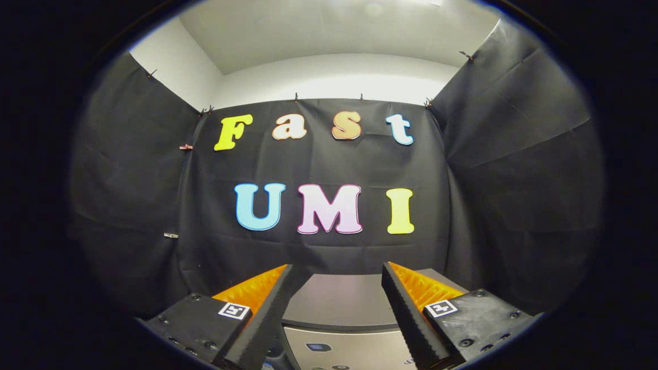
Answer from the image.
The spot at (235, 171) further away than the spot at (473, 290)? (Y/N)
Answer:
Y
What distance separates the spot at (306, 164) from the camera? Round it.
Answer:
Approximately 105 cm
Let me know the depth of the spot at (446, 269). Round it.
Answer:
Approximately 78 cm
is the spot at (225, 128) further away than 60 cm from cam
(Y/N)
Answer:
Y
